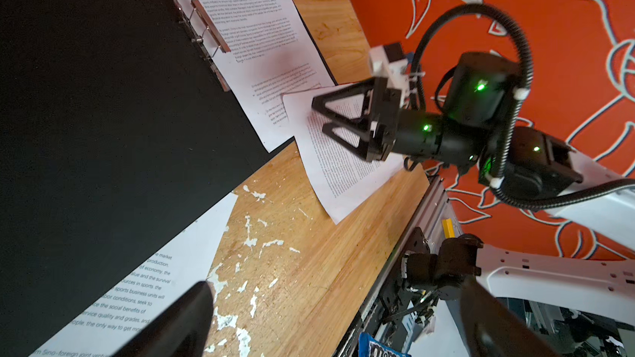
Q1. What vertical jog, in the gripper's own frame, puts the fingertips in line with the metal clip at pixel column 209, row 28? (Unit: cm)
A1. up by 7.0

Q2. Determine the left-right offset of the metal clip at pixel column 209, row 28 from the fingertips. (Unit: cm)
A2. left by 15.5

